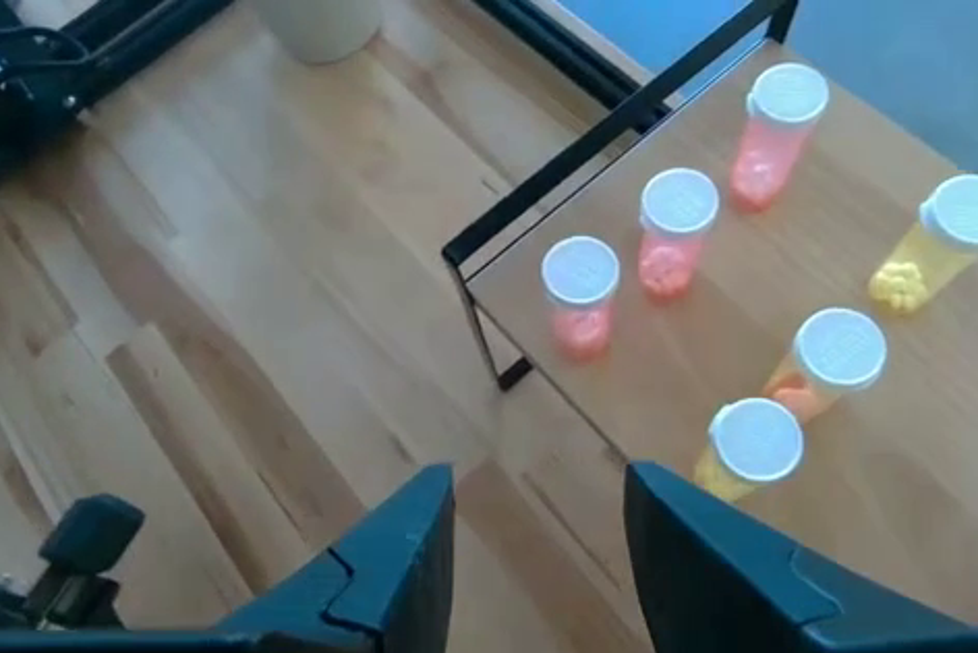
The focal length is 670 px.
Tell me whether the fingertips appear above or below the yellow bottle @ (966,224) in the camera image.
The fingertips appear below the yellow bottle @ (966,224) in the camera image.

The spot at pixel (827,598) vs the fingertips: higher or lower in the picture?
The spot at pixel (827,598) is lower in the picture.

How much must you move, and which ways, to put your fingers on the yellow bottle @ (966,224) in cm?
Should be 14.9 centimeters right, 2.4 centimeters up and 12.9 centimeters forward.

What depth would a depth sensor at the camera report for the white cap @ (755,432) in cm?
The depth is 20.9 centimeters.

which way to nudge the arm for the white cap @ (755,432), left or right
Easy: right.

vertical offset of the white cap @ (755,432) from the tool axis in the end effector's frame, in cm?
For the arm to point straight at the white cap @ (755,432), its up/down shift in the gripper's frame is 3.5 centimeters down.

